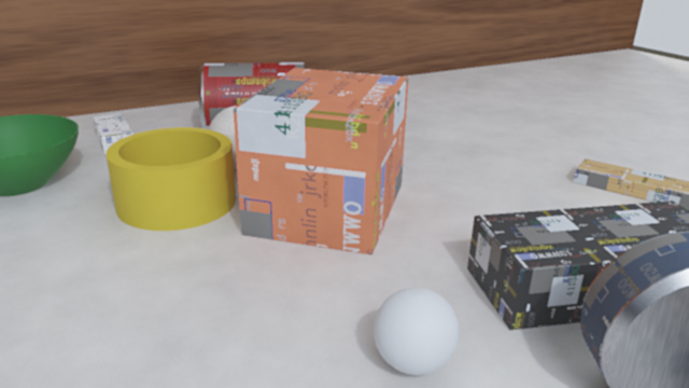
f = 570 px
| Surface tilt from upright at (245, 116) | 0° |
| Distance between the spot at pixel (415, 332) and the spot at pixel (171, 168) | 22.1 cm |
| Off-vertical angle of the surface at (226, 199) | 0° |
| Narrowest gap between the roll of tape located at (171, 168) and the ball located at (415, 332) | 18.1 cm |
